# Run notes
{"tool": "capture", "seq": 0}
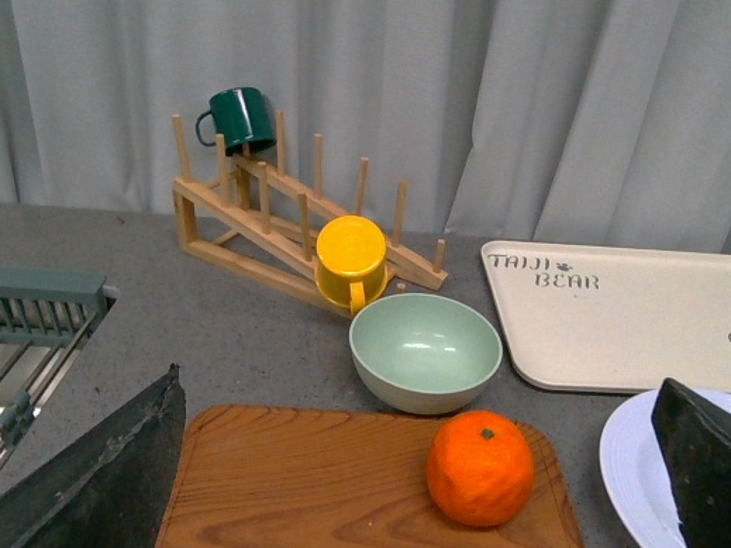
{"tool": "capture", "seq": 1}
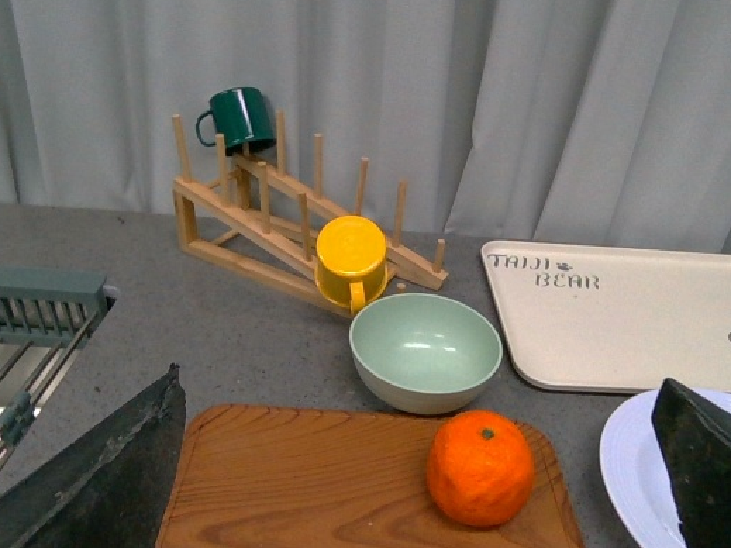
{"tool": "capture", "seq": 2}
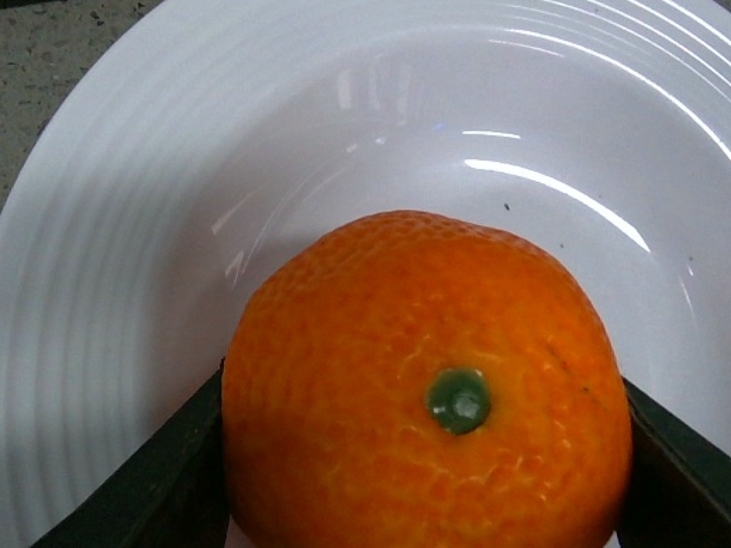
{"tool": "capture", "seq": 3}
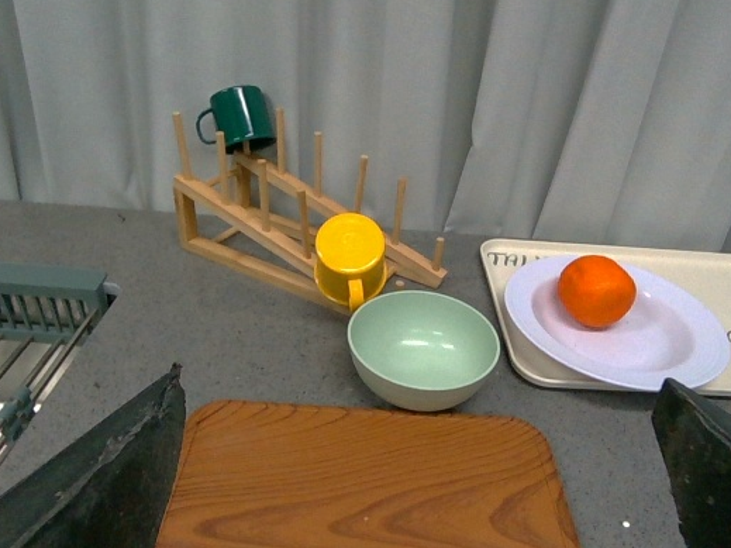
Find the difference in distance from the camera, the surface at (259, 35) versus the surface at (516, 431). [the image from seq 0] Around 30.0cm.
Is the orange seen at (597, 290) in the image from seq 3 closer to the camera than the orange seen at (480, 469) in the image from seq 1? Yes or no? No.
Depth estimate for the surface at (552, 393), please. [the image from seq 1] Around 53.7cm.
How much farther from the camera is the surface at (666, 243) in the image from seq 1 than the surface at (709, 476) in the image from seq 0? 71.2cm.
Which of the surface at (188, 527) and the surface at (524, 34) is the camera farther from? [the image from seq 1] The surface at (524, 34).
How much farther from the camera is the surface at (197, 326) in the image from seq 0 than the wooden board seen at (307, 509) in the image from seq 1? 18.9cm.
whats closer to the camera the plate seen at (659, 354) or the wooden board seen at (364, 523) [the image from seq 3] The wooden board.
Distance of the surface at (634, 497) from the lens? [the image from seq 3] Around 43.5cm.
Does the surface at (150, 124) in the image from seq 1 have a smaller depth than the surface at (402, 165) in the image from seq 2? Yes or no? No.
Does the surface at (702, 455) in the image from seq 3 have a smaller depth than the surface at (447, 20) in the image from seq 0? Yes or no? Yes.
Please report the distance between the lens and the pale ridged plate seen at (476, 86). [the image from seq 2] Around 14.6cm.
